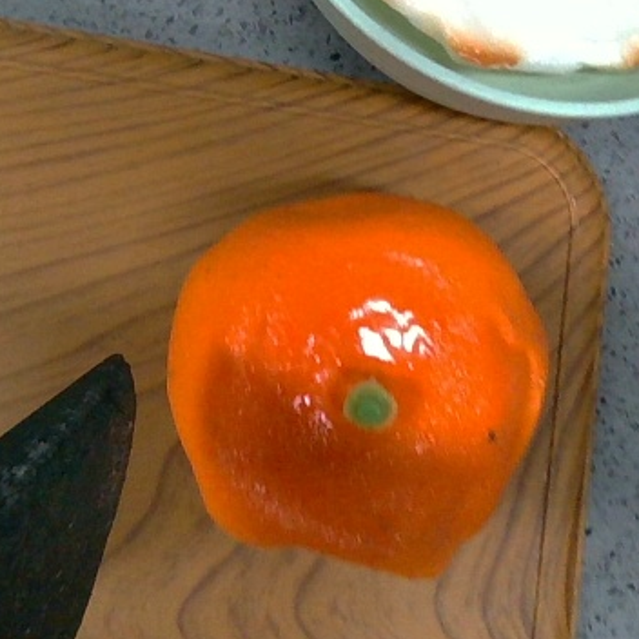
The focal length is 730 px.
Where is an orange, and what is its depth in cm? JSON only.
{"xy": [358, 356], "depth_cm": 12.0}
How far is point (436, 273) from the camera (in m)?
0.126
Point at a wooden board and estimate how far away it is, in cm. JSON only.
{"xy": [8, 189], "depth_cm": 17.3}
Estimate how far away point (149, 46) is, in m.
0.186
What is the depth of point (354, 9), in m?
0.143
